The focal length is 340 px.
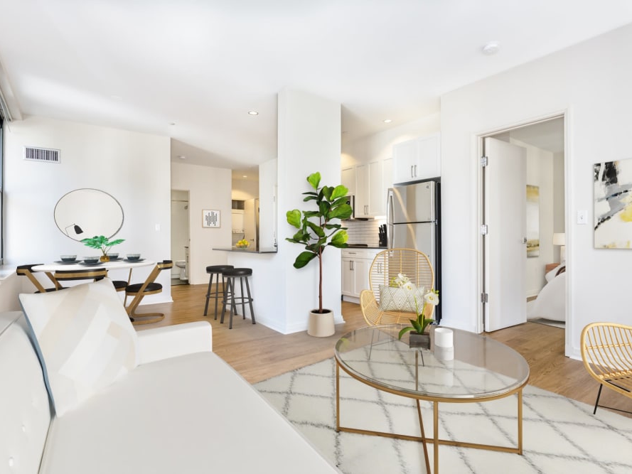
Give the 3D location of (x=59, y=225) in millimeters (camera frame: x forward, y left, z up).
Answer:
(4922, 3627, 161)

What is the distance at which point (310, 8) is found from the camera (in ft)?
8.00

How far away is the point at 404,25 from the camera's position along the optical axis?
2.63 metres

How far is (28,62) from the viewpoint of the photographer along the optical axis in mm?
3335

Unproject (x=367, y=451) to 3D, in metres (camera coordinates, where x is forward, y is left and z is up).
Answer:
(1.63, -0.25, -1.04)

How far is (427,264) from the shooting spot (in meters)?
3.67

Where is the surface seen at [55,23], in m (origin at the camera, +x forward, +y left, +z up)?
(2.72, 2.04, 1.68)

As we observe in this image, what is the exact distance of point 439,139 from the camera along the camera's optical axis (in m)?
4.06

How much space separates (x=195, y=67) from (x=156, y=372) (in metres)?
2.99

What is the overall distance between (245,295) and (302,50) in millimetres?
3237

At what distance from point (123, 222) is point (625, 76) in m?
6.22

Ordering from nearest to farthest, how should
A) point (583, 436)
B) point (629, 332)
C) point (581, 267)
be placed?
1. point (583, 436)
2. point (629, 332)
3. point (581, 267)

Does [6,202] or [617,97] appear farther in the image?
[6,202]

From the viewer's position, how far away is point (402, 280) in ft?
6.96

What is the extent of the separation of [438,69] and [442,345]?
2.84 metres

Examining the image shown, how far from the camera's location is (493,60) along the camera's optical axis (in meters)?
3.08

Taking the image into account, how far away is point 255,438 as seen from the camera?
991 mm

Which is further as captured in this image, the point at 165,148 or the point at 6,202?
the point at 165,148

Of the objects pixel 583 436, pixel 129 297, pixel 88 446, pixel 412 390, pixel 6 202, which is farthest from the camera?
pixel 129 297

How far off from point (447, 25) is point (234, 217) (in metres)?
8.11

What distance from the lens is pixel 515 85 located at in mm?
3197

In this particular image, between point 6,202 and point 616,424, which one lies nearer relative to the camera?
point 616,424

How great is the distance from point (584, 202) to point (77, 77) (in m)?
5.02
